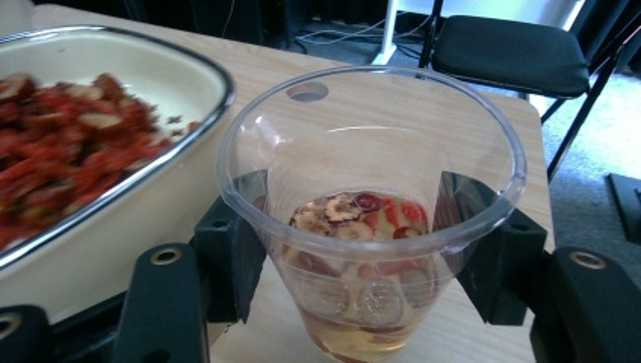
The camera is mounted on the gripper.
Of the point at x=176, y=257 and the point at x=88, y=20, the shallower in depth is the point at x=176, y=257.
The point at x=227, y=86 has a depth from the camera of 13.3 centimetres.
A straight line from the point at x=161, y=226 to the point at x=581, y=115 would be 101.4 centimetres long.
